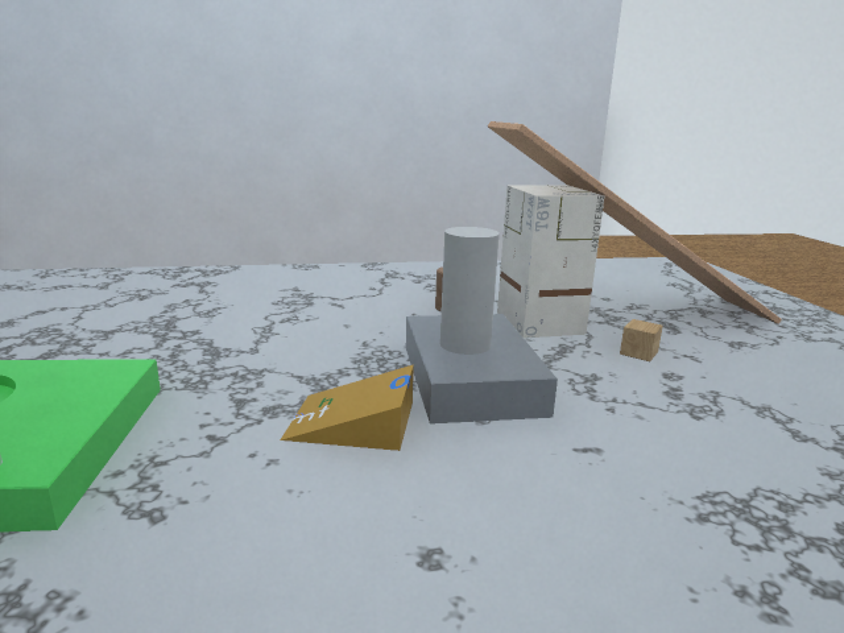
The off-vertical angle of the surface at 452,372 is 90°.
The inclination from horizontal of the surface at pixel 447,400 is 90°.
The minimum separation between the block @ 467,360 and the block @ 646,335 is 7.0cm.
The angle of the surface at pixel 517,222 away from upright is 0°.
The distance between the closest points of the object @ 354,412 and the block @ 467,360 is 0.6cm.
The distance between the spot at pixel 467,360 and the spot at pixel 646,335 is 12.6cm.
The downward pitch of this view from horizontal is 20°.
